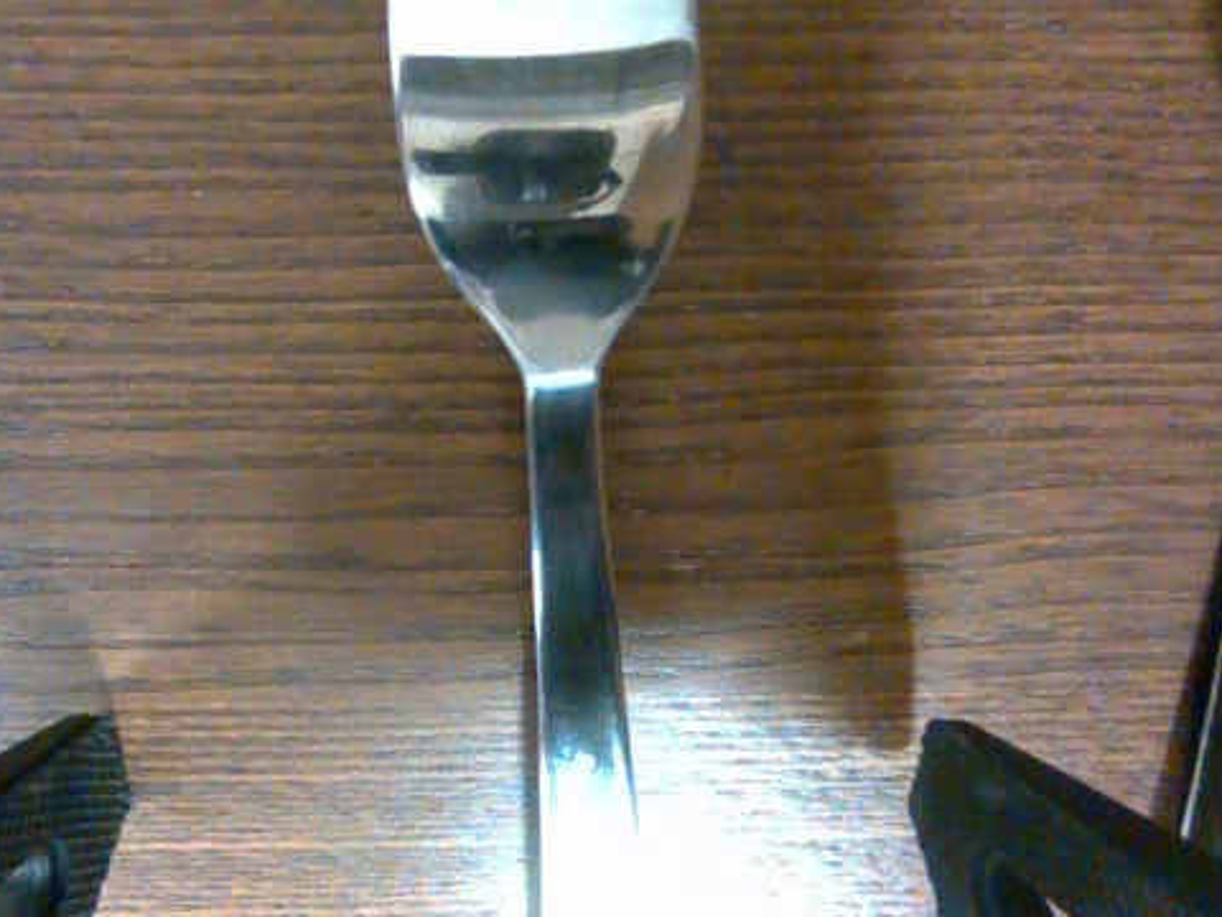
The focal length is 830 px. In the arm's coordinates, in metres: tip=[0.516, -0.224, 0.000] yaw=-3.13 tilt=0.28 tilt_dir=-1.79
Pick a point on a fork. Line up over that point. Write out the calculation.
Fork: pixel (543, 230)
Going straight down, the gripper lands at: (505, 736)
Offset right in the image ≈ 0.003 m
Offset up in the image ≈ 0.058 m
Image right, in the arm's axes = (cos(yaw), sin(yaw)) = (cos(-3.13), sin(-3.13)) = (-1.000, -0.012)
Image up, in the arm's axes = (-sin(yaw), cos(yaw)) = (0.012, -1.000)
Move = offset right × image right + offset up × image up = 0.003 × (-1.000, -0.012) + 0.058 × (0.012, -1.000) = (-0.002, -0.058) m
Goal = tip + move = (0.516, -0.224) + (-0.002, -0.058) = (0.514, -0.282) m
Length of the move = √((-0.002)² + (-0.058)²) = 0.058 m
Lined up before the move (within 0.02 m)? 0.058 ≥ 0.02, so no
